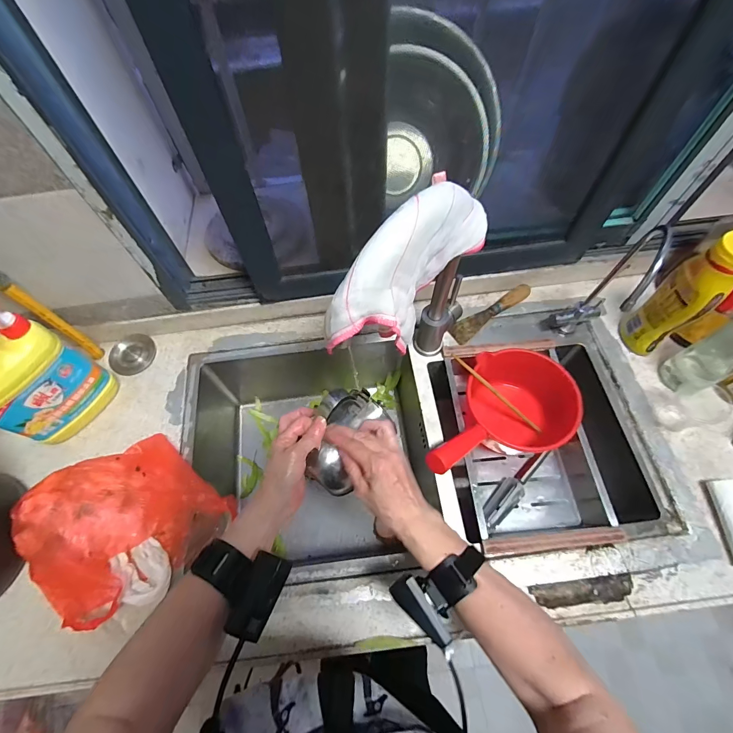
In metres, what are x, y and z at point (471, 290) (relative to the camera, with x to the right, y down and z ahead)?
(0.204, -0.147, 0.725)

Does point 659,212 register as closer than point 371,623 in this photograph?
No

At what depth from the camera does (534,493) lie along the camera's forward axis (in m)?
0.633

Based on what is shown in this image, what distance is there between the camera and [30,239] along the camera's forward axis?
567 millimetres

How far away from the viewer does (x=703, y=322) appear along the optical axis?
0.647 meters

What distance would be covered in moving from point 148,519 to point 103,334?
36.4 centimetres

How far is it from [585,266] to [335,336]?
590 millimetres

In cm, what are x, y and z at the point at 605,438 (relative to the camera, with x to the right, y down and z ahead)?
(42.0, 12.8, 65.6)

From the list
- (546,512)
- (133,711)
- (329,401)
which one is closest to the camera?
(133,711)

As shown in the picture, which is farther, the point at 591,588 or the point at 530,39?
the point at 530,39

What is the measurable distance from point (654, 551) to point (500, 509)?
21.0 cm

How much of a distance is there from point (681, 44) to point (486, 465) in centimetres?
59.1

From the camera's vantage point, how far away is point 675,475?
22.79 inches

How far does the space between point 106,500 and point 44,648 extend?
0.694 feet

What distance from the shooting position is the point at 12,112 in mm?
364

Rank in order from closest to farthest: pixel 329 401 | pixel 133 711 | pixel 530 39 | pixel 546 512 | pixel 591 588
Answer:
pixel 133 711 → pixel 329 401 → pixel 591 588 → pixel 546 512 → pixel 530 39

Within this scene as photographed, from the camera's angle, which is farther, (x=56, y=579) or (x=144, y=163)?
(x=144, y=163)

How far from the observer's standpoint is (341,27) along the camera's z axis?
37.9 cm

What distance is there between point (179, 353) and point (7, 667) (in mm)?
502

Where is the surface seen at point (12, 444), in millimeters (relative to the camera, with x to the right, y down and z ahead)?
(-619, 138, 620)

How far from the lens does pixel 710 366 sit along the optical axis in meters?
0.601

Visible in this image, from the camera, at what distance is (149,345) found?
68.6 cm

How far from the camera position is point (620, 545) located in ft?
1.748
